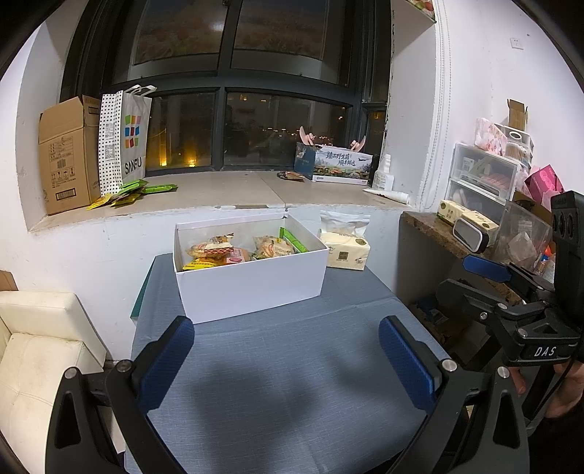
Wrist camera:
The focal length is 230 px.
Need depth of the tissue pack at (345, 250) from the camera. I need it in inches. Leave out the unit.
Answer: 21.7
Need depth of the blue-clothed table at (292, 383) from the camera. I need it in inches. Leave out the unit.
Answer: 11.7
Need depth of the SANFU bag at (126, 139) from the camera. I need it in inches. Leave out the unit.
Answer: 23.8
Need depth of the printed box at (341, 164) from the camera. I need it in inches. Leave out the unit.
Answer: 36.1
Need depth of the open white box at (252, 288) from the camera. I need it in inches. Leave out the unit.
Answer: 15.2
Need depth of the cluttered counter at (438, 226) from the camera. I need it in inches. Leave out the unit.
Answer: 26.0
